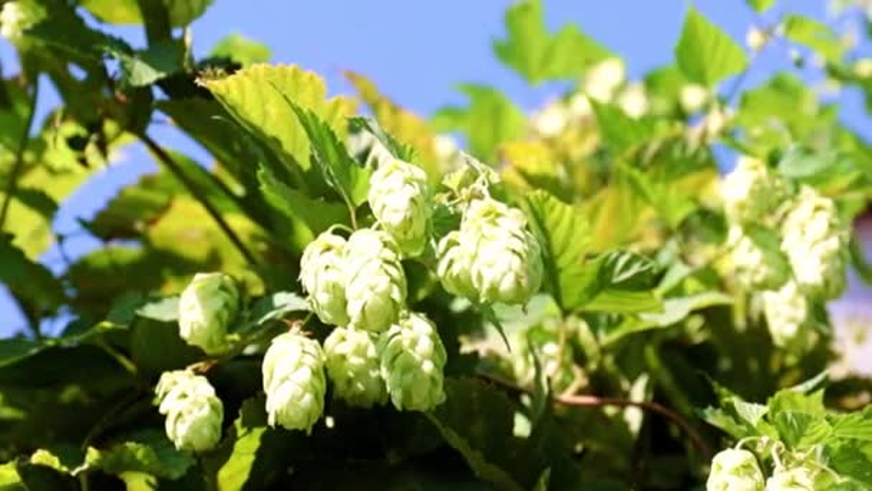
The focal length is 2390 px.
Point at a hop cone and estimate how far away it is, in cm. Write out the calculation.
Position in the image: (815, 244)
Edges: (805, 187), (826, 297)
Span in pixels = √((826 - 805)² + (297 - 187)²) = 112 px
Physical span ≈ 3.9 cm
Depth = focal length · physical span / span in pixels = 2390 · 3.9 / 112 = 83.2 cm
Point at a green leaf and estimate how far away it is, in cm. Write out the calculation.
Position in the image: (561, 247)
Edges: (544, 191), (577, 306)
Span in pixels = √((577 - 544)² + (306 - 191)²) = 120 px
Physical span ≈ 4.0 cm
Depth = focal length · physical span / span in pixels = 2390 · 4.0 / 120 = 79.7 cm
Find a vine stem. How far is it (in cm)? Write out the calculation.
Position in the image: (614, 402)
Edges: (479, 373), (709, 448)
Span in pixels = √((709 - 479)² + (448 - 373)²) = 242 px
Physical span ≈ 8.4 cm
Depth = focal length · physical span / span in pixels = 2390 · 8.4 / 242 = 83.0 cm
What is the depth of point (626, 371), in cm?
92.8
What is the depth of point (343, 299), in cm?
67.1
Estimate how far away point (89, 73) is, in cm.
85.3
